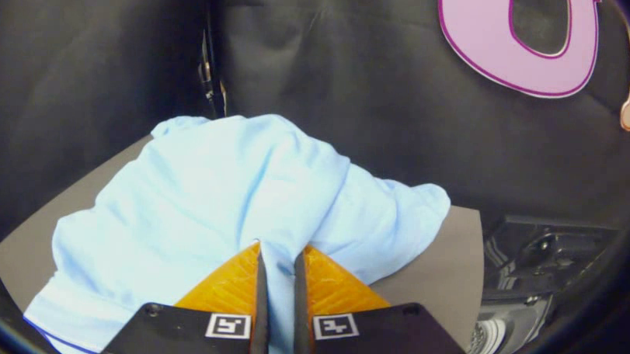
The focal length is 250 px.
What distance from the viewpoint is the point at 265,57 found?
1.166 ft

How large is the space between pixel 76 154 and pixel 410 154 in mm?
510

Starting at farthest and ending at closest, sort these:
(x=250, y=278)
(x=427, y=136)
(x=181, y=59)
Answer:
(x=427, y=136)
(x=181, y=59)
(x=250, y=278)

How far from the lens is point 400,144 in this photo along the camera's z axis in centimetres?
42.5

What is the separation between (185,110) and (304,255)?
0.331 meters

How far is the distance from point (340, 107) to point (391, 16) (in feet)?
0.647

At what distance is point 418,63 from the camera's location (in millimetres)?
312

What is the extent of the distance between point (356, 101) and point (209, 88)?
0.246 metres

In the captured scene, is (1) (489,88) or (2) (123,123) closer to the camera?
(2) (123,123)

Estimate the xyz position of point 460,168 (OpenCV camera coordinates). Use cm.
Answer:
(26.0, -0.8, 40.3)

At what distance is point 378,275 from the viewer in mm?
143

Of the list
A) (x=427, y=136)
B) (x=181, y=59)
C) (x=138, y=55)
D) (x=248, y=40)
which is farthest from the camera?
(x=427, y=136)

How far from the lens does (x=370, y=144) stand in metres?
0.452

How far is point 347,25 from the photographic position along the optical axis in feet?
1.000

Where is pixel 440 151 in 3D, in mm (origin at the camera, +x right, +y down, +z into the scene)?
(217, -43, 398)

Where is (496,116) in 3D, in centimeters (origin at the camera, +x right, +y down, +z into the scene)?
(28.1, -9.3, 30.6)

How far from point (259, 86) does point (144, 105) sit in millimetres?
196

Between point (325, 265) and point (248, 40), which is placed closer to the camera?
point (325, 265)

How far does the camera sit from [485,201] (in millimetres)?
419

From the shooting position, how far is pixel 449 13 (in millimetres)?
230

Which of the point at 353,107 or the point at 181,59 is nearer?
the point at 181,59

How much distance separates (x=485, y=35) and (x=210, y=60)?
413 mm

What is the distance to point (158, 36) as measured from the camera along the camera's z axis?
22.0 cm
